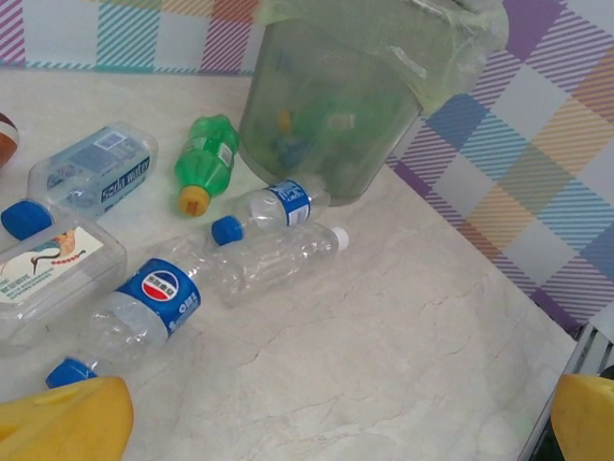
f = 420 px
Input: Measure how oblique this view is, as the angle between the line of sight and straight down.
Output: Approx. 52°.
